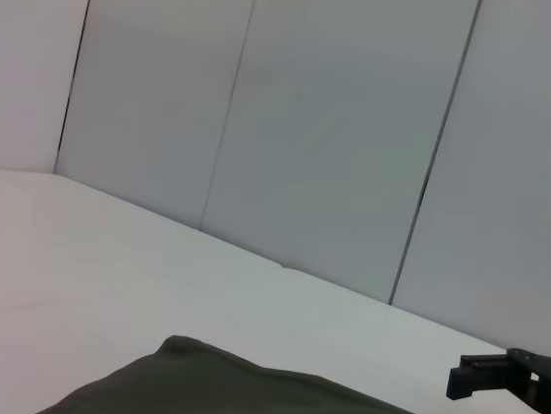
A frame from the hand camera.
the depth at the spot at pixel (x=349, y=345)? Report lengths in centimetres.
65.7cm.
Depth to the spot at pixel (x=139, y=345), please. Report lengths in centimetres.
51.5cm.
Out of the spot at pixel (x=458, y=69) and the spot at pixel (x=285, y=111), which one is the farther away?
The spot at pixel (x=285, y=111).
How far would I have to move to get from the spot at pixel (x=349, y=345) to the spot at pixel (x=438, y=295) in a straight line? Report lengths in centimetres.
24.8cm.
